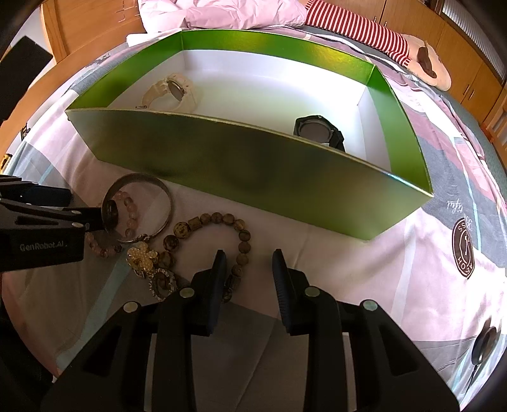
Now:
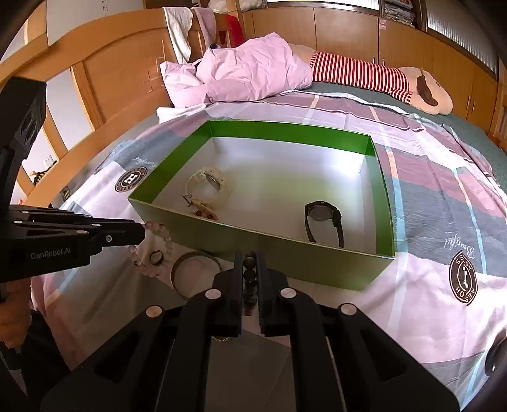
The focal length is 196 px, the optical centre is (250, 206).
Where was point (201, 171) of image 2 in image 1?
[163, 80]
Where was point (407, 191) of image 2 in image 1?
hidden
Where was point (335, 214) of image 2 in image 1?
[335, 135]
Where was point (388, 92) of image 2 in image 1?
[385, 51]
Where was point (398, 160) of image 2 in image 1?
hidden
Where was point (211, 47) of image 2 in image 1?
out of view
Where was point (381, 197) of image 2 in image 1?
[398, 123]
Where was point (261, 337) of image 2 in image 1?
[231, 303]
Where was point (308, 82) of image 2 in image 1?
[301, 22]
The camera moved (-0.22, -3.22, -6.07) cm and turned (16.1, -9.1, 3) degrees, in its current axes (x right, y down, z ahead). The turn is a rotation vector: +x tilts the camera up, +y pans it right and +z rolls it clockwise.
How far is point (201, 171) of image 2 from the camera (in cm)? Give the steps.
Same point in image 1: (163, 80)
Lens distortion: too large to triangulate
Depth by eye ≈ 27.6 cm
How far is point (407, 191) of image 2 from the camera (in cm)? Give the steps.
Same point in image 1: hidden, so can't triangulate
Depth by eye ≈ 24.3 cm
